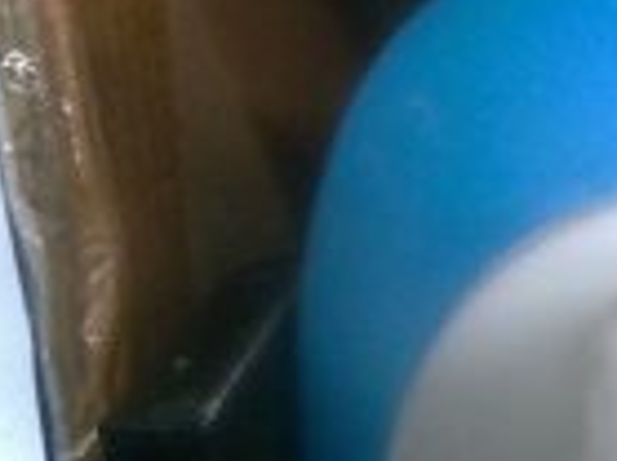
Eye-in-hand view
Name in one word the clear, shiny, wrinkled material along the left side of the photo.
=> Plastic
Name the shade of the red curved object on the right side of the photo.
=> It's blue, not red.
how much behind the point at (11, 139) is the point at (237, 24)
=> 4.3 centimetres
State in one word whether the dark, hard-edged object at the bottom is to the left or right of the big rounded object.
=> Left
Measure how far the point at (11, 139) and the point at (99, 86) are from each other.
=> 0.9 centimetres
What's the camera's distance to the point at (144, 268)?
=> 7.6 centimetres
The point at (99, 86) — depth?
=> 8.1 centimetres
